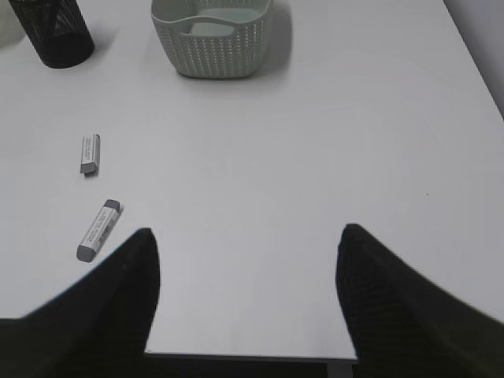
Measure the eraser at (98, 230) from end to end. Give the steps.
Actual size ≈ 6.5 cm
Edges: (81, 260), (117, 201)
Size in the image = √((117 - 81)² + (260 - 201)²) = 69 px
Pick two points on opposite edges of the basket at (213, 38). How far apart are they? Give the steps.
Actual size ≈ 13.4 cm
Edges: (160, 39), (267, 39)
Size in the image = 267 - 160 = 107 px
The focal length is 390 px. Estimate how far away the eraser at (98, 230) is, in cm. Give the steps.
Depth = focal length · actual size / size in the image = 390 · 6.5 / 69 = 36.7 cm
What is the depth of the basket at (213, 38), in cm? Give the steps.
Depth = focal length · actual size / size in the image = 390 · 13.4 / 107 = 48.8 cm
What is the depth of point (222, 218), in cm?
38.8
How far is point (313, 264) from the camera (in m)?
0.352
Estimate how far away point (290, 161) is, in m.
0.428
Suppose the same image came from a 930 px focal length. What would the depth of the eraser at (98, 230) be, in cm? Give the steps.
Depth = focal length · actual size / size in the image = 930 · 6.5 / 69 = 87.6 cm
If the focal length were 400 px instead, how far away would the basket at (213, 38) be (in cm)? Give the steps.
Depth = focal length · actual size / size in the image = 400 · 13.4 / 107 = 50.1 cm
